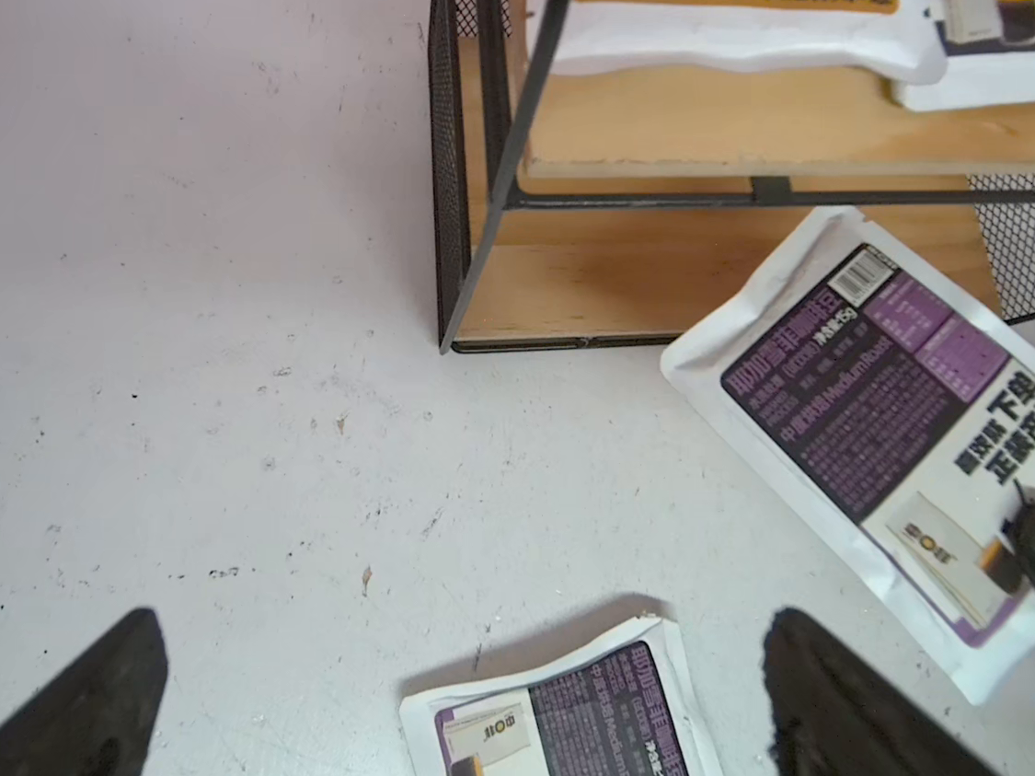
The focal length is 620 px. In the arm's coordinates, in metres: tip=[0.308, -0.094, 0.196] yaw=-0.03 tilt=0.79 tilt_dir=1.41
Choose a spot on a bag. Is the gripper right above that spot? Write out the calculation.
Bag: pixel (902, 417)
Where the gripper would land: (407, 557)
Error right in the image: about 0.156 m
Error up in the image: about 0.045 m
Image right, in the arm's axes = (cos(yaw), sin(yaw)) = (cos(-0.03), sin(-0.03)) = (1.000, -0.030)
Image up, in the arm's axes = (-sin(yaw), cos(yaw)) = (0.030, 1.000)
Move = error right * image right + error up * image up = 0.156 * (1.000, -0.030) + 0.045 * (0.030, 1.000) = (0.157, 0.040) m
Target = tip + move = (0.308, -0.094) + (0.157, 0.040) = (0.465, -0.054) m
Length of the move = sqrt(0.157^2 + 0.040^2) = 0.162 m
Lined up (within 0.02 m)? 0.162 >= 0.02, so no
